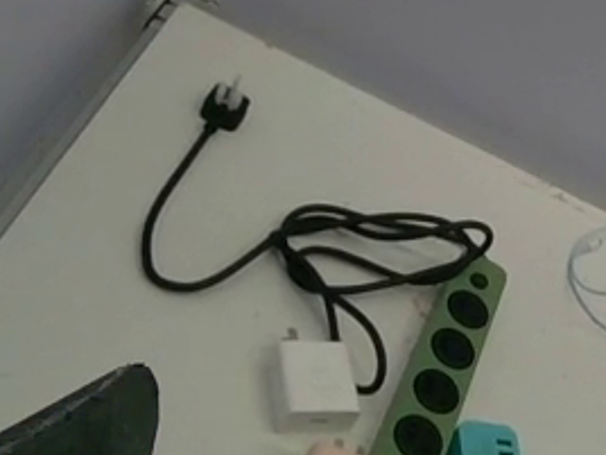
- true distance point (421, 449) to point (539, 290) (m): 0.245
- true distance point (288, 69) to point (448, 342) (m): 0.330
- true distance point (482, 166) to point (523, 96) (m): 0.086
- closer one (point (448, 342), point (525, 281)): point (448, 342)
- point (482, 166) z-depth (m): 0.869
